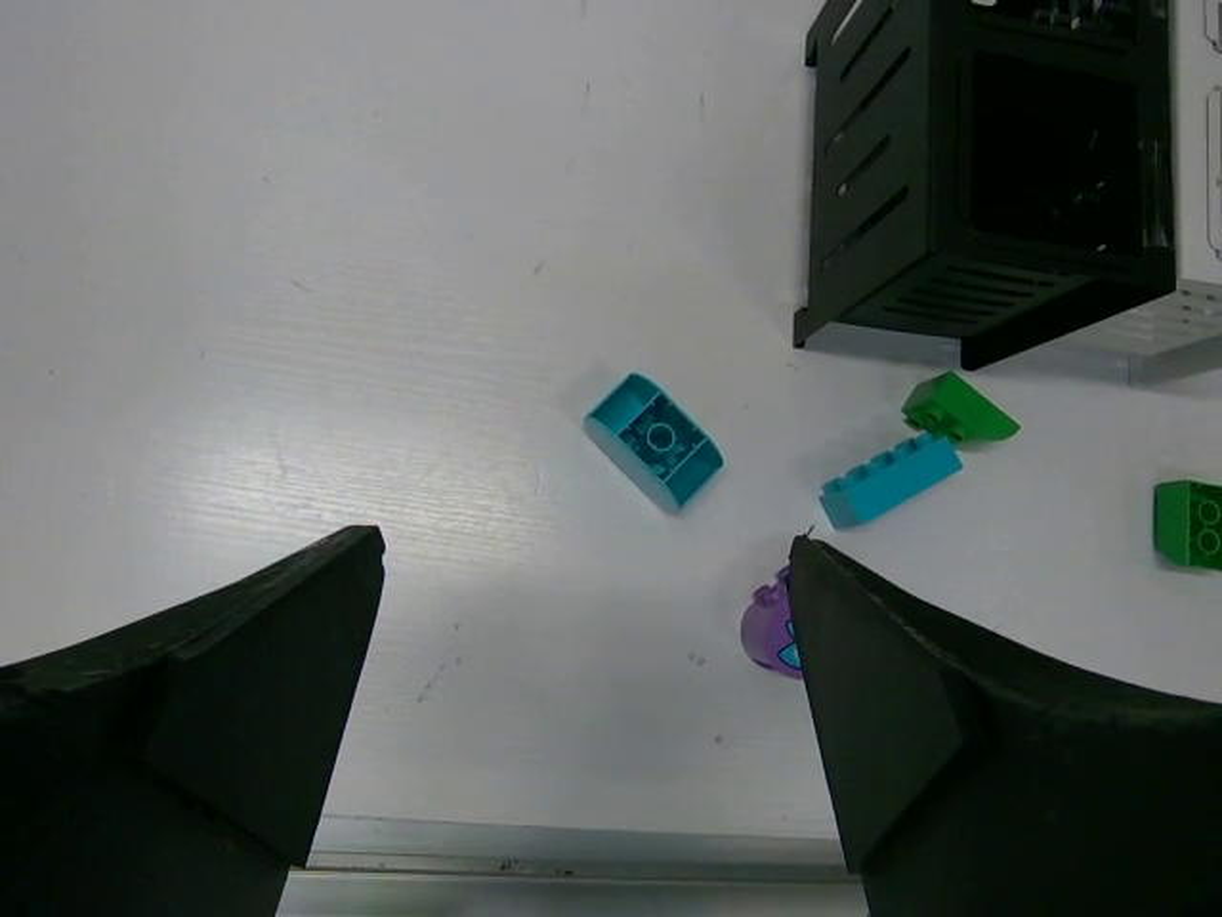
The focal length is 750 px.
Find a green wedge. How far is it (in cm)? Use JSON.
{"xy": [961, 407], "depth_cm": 37.8}
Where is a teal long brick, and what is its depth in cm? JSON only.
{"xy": [890, 480], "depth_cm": 36.7}
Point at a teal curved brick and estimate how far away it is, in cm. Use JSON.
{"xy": [655, 440], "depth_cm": 35.4}
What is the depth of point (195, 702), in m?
0.084
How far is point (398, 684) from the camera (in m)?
0.350
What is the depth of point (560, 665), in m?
0.362
